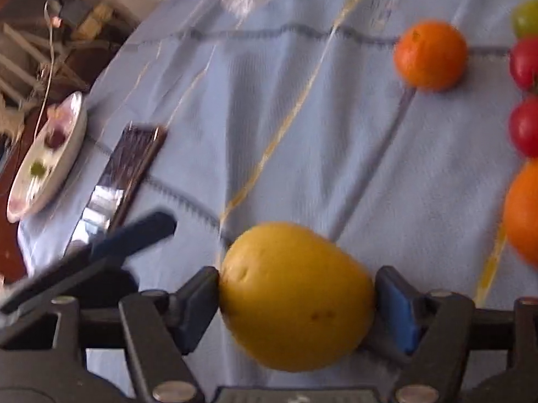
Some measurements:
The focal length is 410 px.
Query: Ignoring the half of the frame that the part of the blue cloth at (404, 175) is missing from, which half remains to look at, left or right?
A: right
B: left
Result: A: right
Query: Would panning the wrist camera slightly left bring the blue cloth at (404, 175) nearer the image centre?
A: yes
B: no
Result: B: no
